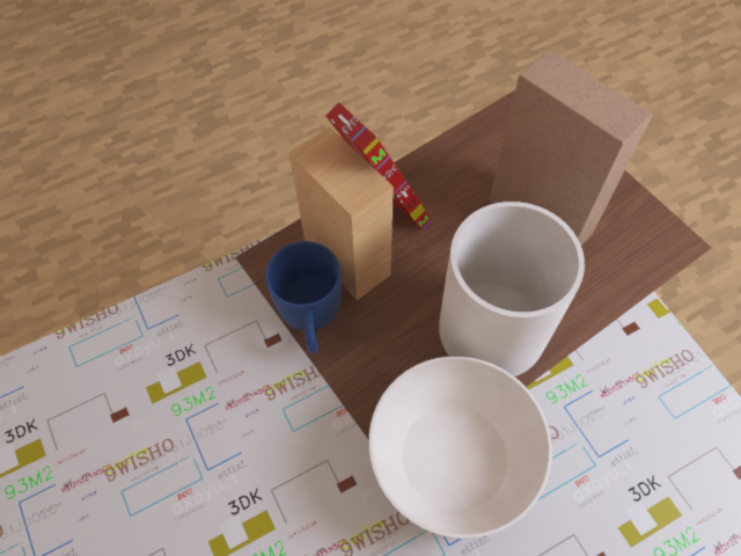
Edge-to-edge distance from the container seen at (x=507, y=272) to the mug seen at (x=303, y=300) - 10.8 cm
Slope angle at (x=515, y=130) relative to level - 90 deg
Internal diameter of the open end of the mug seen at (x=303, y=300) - 7.2 cm
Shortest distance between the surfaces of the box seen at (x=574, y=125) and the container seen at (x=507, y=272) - 6.9 cm
